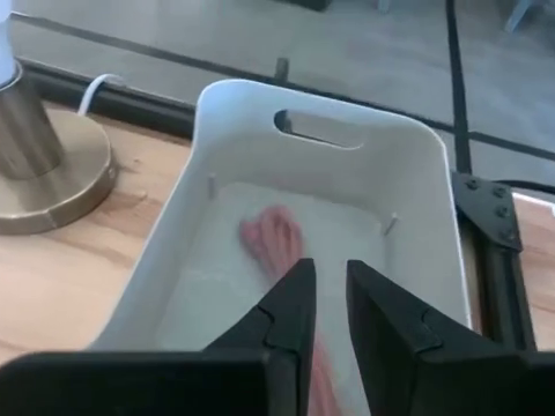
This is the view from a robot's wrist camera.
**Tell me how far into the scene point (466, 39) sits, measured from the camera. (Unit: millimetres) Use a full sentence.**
The range from the camera to point (466, 39) is 2457 millimetres.

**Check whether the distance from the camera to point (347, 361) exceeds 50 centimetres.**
Nope

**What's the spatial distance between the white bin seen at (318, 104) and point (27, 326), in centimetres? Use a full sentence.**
Going straight from the white bin seen at (318, 104) to point (27, 326) covers 19.7 centimetres.

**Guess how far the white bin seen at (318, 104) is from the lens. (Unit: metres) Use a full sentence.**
Looking through the camera, the white bin seen at (318, 104) is about 0.219 metres away.

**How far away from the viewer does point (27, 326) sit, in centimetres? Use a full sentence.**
Point (27, 326) appears at a camera distance of 19.9 centimetres.

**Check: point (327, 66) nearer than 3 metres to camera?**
Yep

